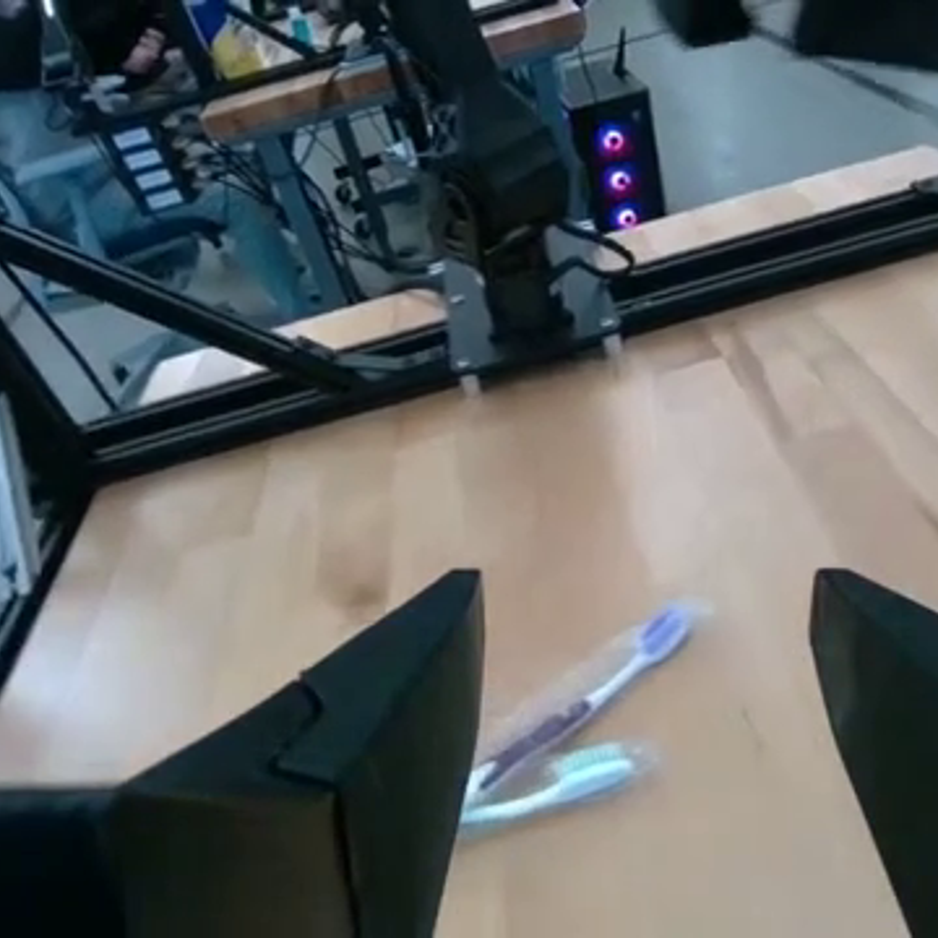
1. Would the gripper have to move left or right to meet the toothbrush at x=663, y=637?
right
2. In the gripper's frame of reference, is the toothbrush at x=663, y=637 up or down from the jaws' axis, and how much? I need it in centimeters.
down by 15.9 centimeters
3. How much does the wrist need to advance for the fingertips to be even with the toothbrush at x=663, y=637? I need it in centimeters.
24.5 centimeters
